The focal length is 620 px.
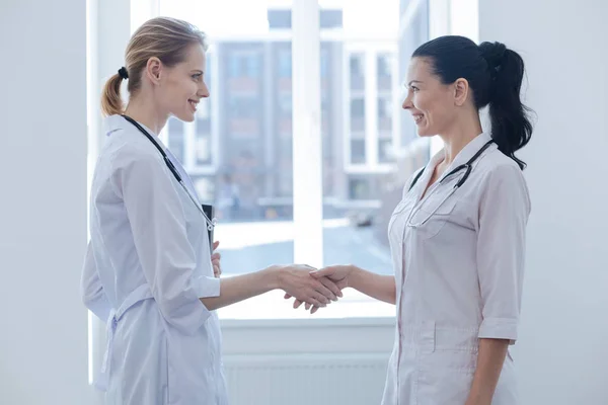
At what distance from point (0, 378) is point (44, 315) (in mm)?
298

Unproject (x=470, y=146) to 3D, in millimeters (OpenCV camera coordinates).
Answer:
(415, -140, 1538)

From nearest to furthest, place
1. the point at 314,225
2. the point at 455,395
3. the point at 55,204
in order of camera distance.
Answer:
the point at 455,395, the point at 55,204, the point at 314,225

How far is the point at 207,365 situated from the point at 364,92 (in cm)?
196

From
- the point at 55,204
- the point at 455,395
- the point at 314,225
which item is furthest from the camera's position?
the point at 314,225

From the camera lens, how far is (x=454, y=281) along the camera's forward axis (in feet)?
4.75

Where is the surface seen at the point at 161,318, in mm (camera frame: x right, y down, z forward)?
(-324, 264, 1404)

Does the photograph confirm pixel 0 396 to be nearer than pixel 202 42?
No

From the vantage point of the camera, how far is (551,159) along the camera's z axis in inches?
99.8

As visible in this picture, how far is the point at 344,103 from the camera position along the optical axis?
10.0 feet

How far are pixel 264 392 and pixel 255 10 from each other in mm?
1794

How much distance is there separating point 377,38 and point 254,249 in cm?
121

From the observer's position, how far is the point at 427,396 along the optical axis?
1.43 metres

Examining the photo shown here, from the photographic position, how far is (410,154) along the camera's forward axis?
3.08 m

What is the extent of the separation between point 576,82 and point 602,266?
0.77 metres

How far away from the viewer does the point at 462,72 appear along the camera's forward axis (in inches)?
62.2

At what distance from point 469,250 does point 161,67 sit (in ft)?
2.87

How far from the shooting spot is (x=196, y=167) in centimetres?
306

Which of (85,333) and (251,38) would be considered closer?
(85,333)

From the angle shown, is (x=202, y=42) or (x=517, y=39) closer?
(x=202, y=42)

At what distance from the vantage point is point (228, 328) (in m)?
2.60

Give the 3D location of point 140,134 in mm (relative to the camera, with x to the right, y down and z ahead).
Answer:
(-385, -161, 1450)

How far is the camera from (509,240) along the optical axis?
135 centimetres
